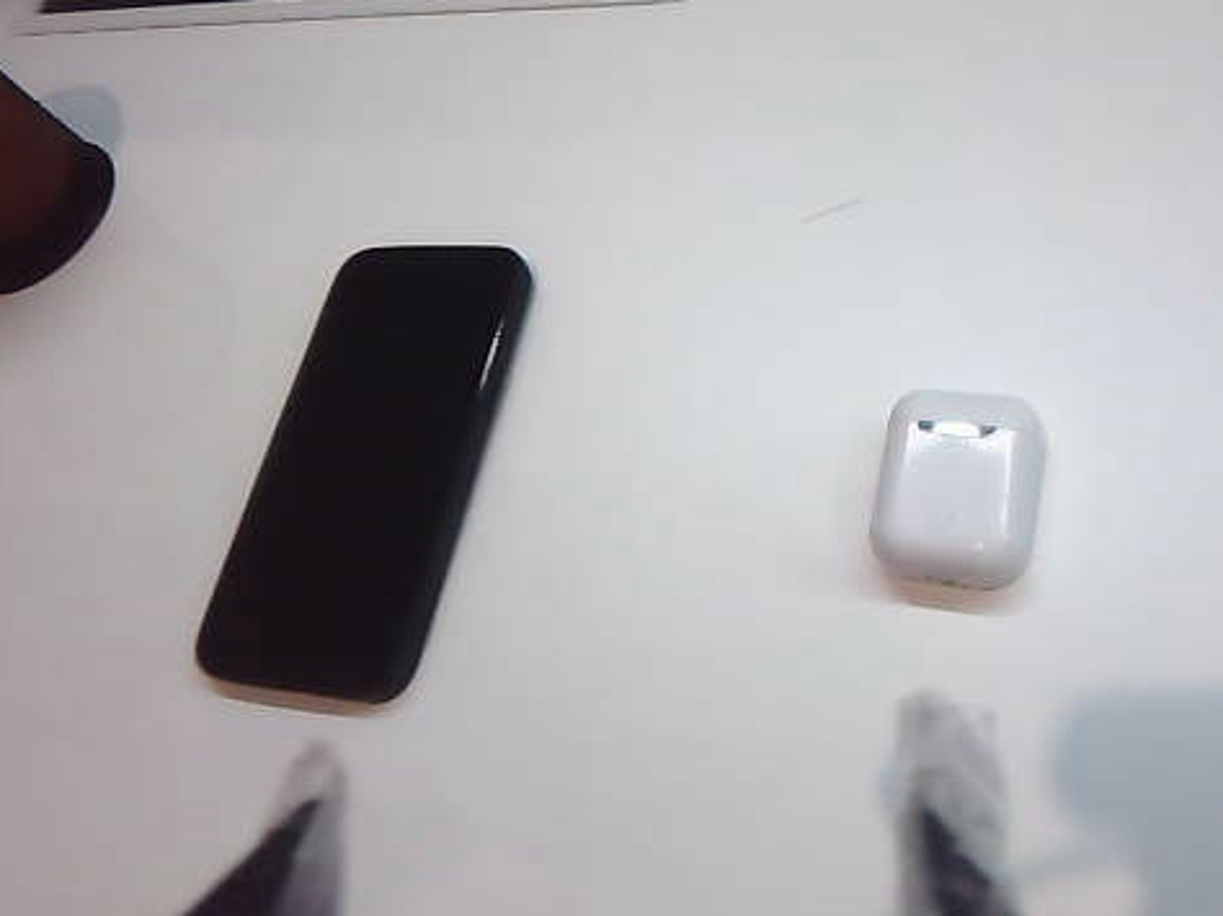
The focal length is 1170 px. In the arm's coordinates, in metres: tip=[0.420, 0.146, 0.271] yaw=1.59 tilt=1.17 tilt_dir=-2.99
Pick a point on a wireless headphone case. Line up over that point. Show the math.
Wireless headphone case: pixel (955, 488)
Where the gripper would land: below the image
Gap right in the image ≈ 0.010 m
Gap up in the image ≈ 0.134 m
Image right, in the arm's axes = (cos(yaw), sin(yaw)) = (cos(1.59), sin(1.59)) = (-0.019, 1.000)
Image up, in the arm's axes = (-sin(yaw), cos(yaw)) = (-1.000, -0.019)
Move = gap right · image right + gap up · image up = 0.010 · (-0.019, 1.000) + 0.134 · (-1.000, -0.019) = (-0.134, 0.007) m
Goal = tip + move = (0.420, 0.146) + (-0.134, 0.007) = (0.286, 0.153) m
Length of the move = √((-0.134)² + 0.007²) = 0.134 m
Lined up before moving (within 0.02 m)? 0.134 ≥ 0.02, so no
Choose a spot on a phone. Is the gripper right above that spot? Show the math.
Phone: pixel (370, 468)
Where the gripper would land: below the image
Gap right in the image ≈ -0.186 m
Gap up in the image ≈ 0.170 m
Image right, in the arm's axes = (cos(yaw), sin(yaw)) = (cos(1.59), sin(1.59)) = (-0.019, 1.000)
Image up, in the arm's axes = (-sin(yaw), cos(yaw)) = (-1.000, -0.019)
Move = gap right · image right + gap up · image up = -0.186 · (-0.019, 1.000) + 0.170 · (-1.000, -0.019) = (-0.166, -0.189) m
Goal = tip + move = (0.420, 0.146) + (-0.166, -0.189) = (0.254, -0.043) m
Length of the move = √((-0.166)² + (-0.189)²) = 0.252 m
Lined up (within 0.02 m)? 0.252 ≥ 0.02, so no
